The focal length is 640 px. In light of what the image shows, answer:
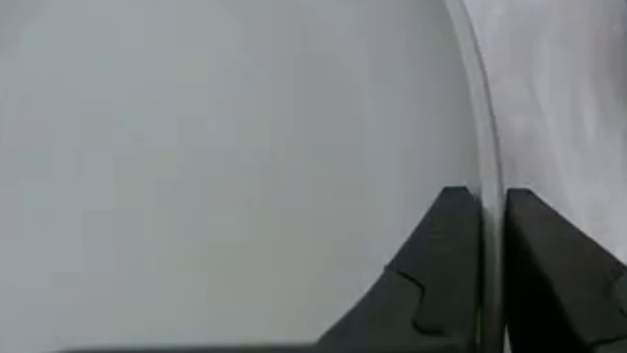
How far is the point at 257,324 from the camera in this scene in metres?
0.15

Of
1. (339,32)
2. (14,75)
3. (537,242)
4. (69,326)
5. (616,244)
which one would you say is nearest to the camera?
(537,242)

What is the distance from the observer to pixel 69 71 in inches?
8.17

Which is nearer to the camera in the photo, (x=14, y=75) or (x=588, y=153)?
(x=588, y=153)

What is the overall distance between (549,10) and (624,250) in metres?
0.07

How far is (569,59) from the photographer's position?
15.3cm

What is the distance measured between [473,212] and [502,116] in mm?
72

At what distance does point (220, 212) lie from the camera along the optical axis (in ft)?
0.55

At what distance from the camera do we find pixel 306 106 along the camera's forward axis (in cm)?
16.0

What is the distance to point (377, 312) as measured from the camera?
6.6 cm

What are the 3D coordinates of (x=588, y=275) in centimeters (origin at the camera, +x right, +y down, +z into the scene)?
(3.1, 1.1, 7.0)

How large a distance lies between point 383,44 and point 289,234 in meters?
0.05

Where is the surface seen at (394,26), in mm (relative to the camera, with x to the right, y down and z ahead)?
(19, -34, 143)

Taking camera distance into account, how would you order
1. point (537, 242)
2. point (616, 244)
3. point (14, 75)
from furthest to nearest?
1. point (14, 75)
2. point (616, 244)
3. point (537, 242)

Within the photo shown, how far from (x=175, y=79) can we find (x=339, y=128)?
0.06 metres

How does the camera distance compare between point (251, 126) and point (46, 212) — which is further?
point (46, 212)

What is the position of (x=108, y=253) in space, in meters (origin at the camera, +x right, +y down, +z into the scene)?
(-0.053, 0.020, 0.182)

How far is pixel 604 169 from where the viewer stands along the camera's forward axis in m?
0.14

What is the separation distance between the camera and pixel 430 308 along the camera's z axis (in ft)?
0.22

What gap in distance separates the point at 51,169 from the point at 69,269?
0.03 meters

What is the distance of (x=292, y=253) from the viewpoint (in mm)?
151

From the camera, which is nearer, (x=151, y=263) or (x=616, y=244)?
(x=616, y=244)

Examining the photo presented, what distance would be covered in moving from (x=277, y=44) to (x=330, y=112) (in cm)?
2.8
